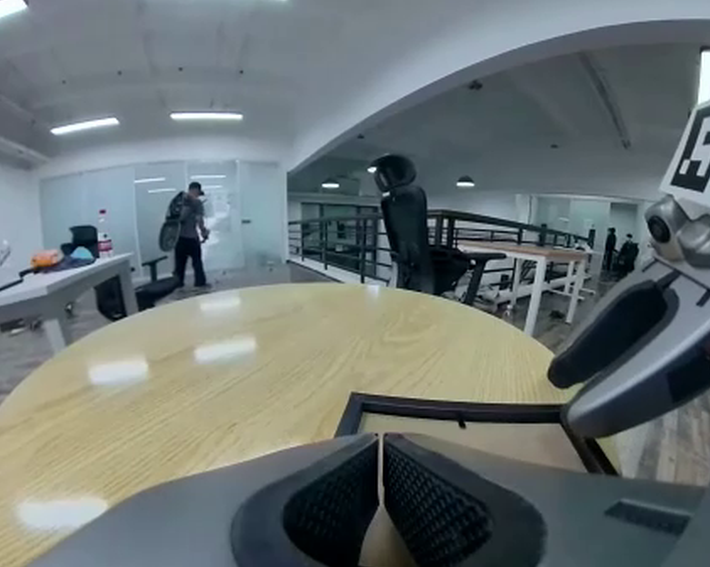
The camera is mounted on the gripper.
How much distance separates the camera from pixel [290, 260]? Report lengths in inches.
Roughly 239.8 inches from the viewpoint.
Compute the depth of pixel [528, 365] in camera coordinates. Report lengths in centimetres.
That's 21.1 centimetres.
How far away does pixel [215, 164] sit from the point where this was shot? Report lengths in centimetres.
Roughly 507.2 centimetres from the viewpoint.
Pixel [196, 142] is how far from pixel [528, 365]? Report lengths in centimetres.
~659.5 centimetres
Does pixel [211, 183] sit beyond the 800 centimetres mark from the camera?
no
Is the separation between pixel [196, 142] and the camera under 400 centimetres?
no
